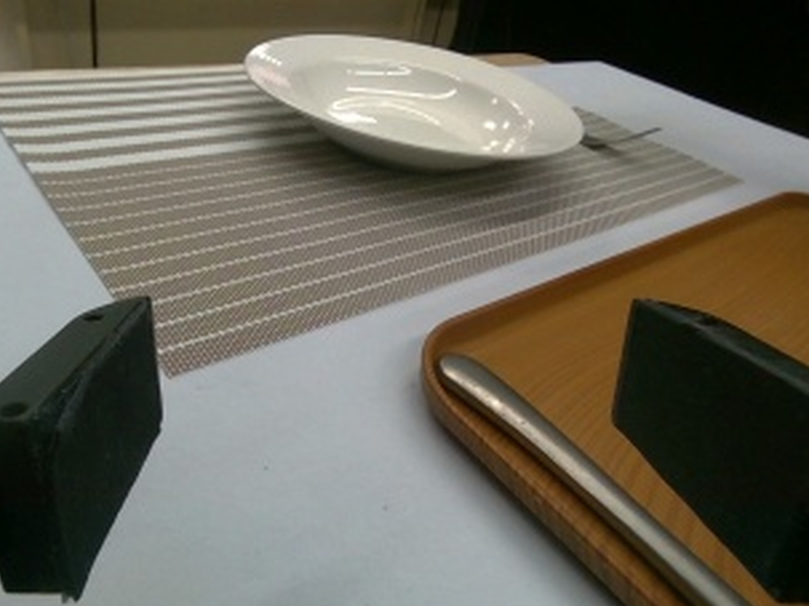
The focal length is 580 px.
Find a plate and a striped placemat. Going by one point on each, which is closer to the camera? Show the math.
Plate: at (412, 102), depth ≈ 42.1 cm
Striped placemat: at (228, 217), depth ≈ 27.3 cm
Depths: 27.3 < 42.1
Closer to the camera: striped placemat
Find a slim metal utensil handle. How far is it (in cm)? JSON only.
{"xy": [471, 380], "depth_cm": 19.4}
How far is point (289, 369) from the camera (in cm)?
20.1
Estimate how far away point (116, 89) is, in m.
0.380
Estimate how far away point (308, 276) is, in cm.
24.6
